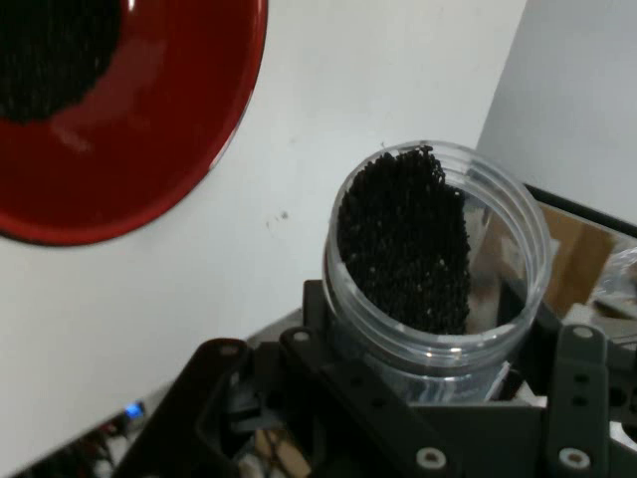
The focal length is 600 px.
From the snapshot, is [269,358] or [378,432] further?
[269,358]

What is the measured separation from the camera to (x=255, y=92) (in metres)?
0.377

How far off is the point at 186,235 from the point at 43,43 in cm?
15.8

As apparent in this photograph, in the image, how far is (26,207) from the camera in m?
0.219

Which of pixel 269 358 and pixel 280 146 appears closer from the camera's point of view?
pixel 269 358

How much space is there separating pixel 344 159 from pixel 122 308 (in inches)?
8.96

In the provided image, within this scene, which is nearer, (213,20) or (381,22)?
(213,20)

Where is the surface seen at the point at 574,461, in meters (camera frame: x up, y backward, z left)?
(-0.036, -0.097, -0.041)

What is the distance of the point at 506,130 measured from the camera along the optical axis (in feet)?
3.300

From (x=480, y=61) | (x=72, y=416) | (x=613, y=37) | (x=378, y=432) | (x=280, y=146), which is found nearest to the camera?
(x=378, y=432)

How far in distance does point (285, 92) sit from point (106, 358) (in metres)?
0.204

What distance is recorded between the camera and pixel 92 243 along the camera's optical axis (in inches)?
9.43

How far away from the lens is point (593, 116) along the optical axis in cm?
92.3

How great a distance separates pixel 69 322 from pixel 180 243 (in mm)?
81

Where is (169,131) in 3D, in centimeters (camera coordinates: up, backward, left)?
(4.8, -27.5, 6.8)

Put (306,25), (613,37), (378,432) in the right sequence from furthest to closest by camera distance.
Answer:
1. (613,37)
2. (306,25)
3. (378,432)

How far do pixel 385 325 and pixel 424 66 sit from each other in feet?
1.465

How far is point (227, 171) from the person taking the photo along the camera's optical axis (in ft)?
1.270

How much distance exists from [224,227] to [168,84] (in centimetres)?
14.5

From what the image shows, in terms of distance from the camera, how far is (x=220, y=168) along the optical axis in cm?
38.1

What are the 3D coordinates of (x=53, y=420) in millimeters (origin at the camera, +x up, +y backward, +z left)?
(-105, -350, 153)

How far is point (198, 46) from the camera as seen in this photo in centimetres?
27.3

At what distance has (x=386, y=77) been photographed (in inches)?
19.87
